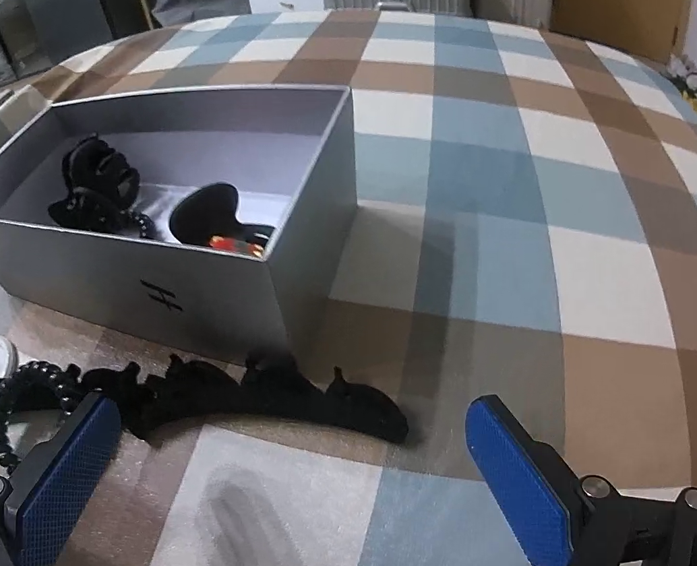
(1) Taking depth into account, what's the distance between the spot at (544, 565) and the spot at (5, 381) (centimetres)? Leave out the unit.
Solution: 18.8
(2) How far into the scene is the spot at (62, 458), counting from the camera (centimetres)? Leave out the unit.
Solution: 6.8
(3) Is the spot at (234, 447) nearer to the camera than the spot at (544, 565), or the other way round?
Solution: spot at (544, 565)
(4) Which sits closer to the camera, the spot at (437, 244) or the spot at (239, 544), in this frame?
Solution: spot at (239, 544)
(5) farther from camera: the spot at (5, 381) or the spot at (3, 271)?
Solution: spot at (3, 271)
